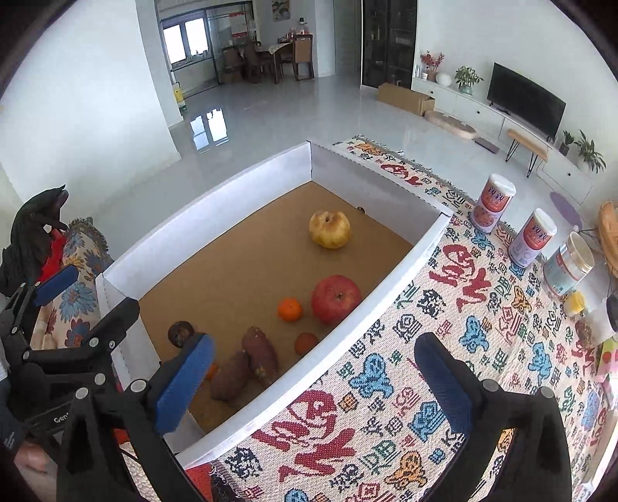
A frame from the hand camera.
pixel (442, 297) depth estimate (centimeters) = 33.2
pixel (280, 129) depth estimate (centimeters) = 183.7
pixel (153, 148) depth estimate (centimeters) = 139.1
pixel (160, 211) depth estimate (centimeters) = 129.0
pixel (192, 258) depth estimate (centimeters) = 39.1
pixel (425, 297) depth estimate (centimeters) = 33.5
